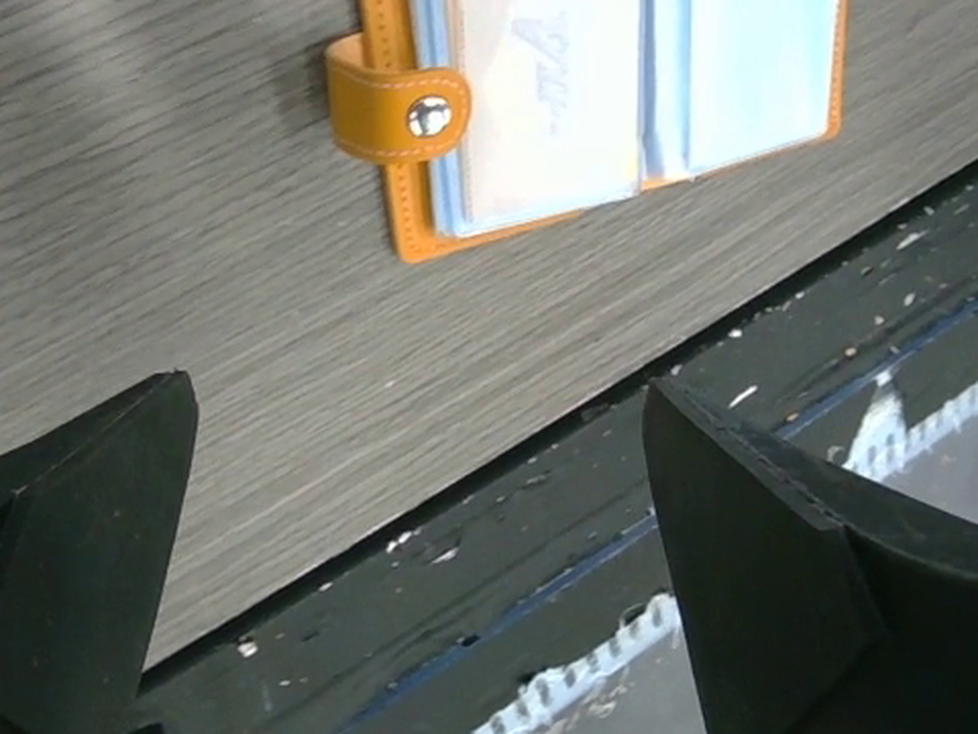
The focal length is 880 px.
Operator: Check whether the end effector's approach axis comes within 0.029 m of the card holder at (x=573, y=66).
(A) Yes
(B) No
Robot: (B) No
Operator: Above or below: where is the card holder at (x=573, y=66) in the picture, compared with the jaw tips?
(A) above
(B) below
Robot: (A) above
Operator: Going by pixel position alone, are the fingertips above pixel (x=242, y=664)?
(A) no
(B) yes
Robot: (B) yes
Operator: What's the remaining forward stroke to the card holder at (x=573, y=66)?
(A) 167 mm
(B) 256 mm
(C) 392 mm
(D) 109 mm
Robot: (D) 109 mm
